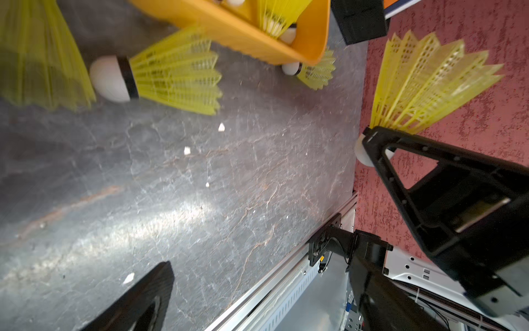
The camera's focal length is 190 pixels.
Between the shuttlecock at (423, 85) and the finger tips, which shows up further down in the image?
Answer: the finger tips
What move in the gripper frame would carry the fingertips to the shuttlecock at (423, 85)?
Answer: 9.8 cm right, then 7.7 cm up, then 5.8 cm forward
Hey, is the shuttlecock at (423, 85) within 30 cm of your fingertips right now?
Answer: yep
